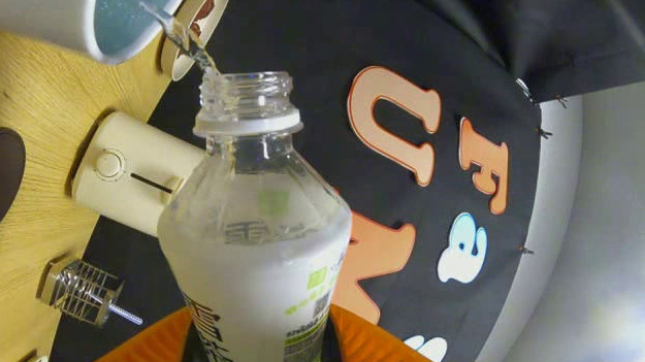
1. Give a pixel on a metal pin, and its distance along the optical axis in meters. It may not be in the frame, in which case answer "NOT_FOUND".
83,290, 0.330 m
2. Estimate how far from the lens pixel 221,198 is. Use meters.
about 0.084 m
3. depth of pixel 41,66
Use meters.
about 0.154 m
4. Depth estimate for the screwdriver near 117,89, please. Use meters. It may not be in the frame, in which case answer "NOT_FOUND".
NOT_FOUND
